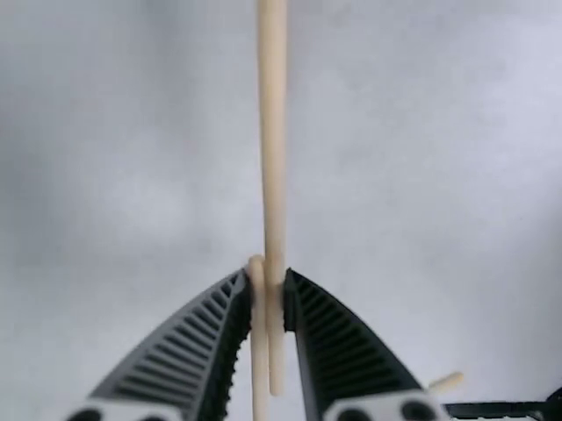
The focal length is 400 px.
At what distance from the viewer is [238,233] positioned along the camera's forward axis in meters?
0.172

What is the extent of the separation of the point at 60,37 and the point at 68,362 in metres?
0.170

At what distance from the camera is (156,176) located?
0.155 metres

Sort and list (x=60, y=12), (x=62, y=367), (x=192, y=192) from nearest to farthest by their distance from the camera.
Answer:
(x=60, y=12) < (x=192, y=192) < (x=62, y=367)

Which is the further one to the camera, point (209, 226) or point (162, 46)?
point (209, 226)

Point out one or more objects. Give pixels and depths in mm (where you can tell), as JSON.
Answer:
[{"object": "loose chopstick", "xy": [446, 382]}, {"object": "white worktop", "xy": [115, 158], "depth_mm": 150}]

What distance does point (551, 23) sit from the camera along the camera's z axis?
13.6 centimetres

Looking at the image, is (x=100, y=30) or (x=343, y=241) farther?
(x=343, y=241)

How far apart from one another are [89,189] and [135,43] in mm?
62

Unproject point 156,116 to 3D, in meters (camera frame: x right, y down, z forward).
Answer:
(-0.041, -0.032, 0.142)

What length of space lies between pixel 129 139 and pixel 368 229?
0.347 feet

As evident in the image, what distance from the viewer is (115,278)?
0.184 meters

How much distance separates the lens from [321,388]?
0.088 meters

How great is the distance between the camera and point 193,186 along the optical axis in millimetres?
158

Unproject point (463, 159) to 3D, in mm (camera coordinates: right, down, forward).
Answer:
(77, -19, 161)

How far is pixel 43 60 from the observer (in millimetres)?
130

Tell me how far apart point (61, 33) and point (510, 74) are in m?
0.153

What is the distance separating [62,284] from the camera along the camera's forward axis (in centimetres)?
18.4
